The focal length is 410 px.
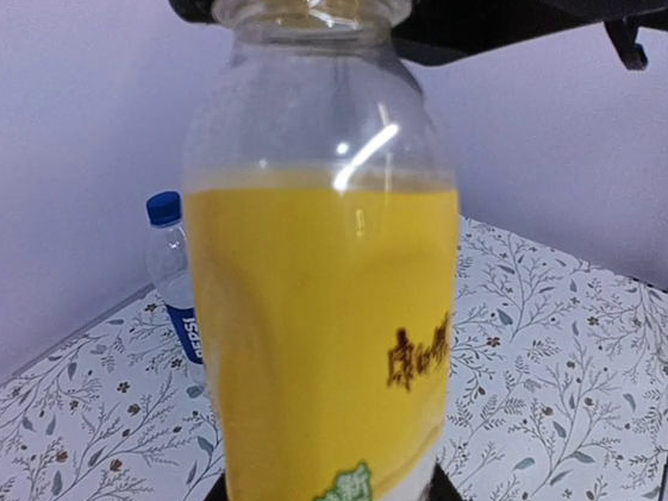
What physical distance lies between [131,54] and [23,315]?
392 millimetres

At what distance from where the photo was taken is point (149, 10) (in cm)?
45.2

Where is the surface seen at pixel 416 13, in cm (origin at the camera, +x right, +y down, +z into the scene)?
(1.9, -5.6, 8.4)

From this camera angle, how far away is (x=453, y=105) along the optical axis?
69.4cm

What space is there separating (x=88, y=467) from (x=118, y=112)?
1.454ft

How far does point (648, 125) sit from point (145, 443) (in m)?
0.802

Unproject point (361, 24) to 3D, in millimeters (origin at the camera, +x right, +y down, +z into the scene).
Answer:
(4, -33, 53)

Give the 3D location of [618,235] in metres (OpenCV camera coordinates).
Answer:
(0.496, -0.028, 0.589)

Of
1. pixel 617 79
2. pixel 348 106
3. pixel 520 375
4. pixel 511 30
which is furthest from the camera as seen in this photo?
pixel 617 79

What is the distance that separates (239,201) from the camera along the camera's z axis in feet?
0.149

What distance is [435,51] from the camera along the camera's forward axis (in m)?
0.090

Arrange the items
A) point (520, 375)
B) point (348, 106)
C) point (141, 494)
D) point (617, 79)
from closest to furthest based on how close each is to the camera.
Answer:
point (348, 106) < point (141, 494) < point (520, 375) < point (617, 79)

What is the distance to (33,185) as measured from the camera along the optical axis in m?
0.416

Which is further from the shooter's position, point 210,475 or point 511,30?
point 210,475

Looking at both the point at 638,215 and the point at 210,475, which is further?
the point at 638,215

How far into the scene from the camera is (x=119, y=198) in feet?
1.719

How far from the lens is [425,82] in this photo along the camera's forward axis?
2.322ft

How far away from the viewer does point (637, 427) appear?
0.336 meters

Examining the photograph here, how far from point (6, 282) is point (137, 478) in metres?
0.315

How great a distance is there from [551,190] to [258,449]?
0.724 metres

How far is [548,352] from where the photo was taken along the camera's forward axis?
444 mm

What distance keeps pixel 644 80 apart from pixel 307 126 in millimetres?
665

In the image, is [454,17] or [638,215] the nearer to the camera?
[454,17]
